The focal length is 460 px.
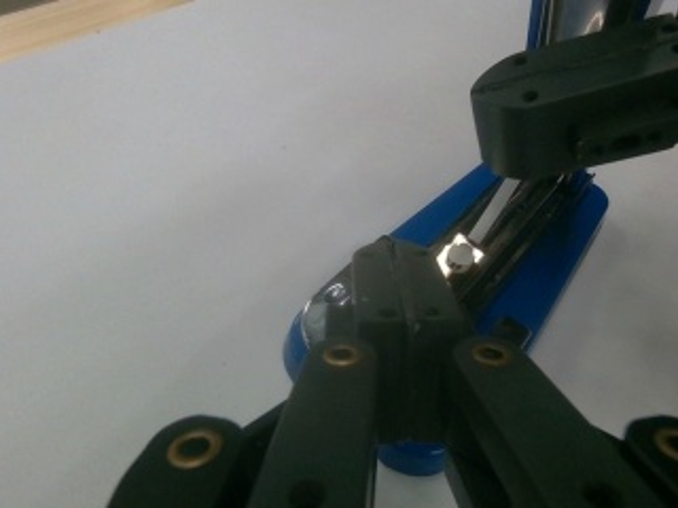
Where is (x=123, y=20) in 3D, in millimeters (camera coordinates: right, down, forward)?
(-143, -155, 305)

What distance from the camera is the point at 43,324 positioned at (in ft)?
0.45

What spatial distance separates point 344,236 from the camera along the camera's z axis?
16.8cm

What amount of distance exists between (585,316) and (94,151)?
0.645ft

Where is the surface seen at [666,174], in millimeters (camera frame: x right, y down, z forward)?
(148, -36, 205)

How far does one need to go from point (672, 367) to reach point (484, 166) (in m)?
0.09

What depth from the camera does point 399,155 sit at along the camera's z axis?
7.90 inches

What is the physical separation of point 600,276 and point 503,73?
0.329ft

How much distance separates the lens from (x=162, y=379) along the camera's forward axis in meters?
0.13

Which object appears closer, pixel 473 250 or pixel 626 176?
pixel 473 250

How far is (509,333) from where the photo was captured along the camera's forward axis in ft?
0.39

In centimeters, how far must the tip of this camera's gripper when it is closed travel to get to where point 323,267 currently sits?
4.8

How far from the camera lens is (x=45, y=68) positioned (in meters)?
0.22

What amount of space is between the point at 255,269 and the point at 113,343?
0.157ft

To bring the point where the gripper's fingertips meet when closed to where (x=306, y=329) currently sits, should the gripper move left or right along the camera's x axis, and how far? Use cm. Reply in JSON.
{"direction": "left", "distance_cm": 1.9}

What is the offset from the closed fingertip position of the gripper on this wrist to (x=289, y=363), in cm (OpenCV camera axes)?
(-2.5, 2.3, 1.7)

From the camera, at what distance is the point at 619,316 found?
15.3 centimetres

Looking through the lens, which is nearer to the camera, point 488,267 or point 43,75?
point 488,267

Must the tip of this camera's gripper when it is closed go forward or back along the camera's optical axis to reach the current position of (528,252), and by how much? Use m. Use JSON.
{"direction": "forward", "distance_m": 0.030}

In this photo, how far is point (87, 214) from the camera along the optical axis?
0.546 ft

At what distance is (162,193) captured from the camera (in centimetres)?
17.6

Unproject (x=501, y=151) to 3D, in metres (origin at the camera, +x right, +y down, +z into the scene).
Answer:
(0.035, -0.022, 0.098)

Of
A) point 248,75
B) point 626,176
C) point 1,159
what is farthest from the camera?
point 248,75

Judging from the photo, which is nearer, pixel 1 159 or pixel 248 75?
pixel 1 159

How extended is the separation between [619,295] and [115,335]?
0.17 metres

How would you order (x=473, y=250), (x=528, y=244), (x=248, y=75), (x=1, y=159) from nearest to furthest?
(x=473, y=250), (x=528, y=244), (x=1, y=159), (x=248, y=75)

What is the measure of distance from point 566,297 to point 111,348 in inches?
5.78
